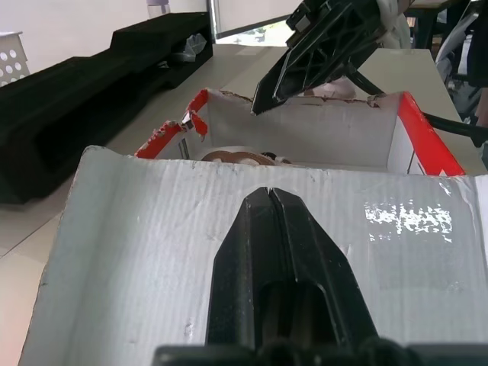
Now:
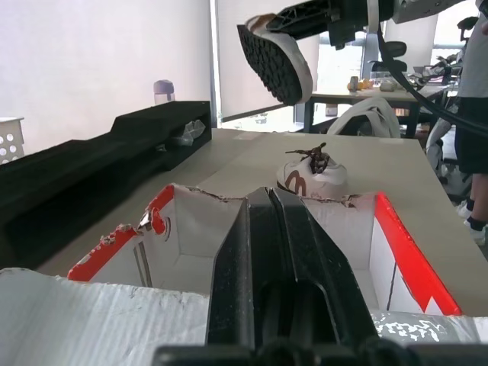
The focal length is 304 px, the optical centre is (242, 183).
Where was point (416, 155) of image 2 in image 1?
[427, 66]
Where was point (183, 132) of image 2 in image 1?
[184, 47]
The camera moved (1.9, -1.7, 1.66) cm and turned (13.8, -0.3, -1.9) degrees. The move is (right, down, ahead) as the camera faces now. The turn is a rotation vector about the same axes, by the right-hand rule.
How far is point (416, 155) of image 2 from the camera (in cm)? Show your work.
In image 1: (427, 66)
Lens distortion: small
Corrected for the turn = (427, 66) rotated by (-13.8, 0.3, 1.9) degrees = (421, 150)
Disparity in x = 421 − 416 = 5 px, too small to triangulate
Depth ≈ 62.8 cm
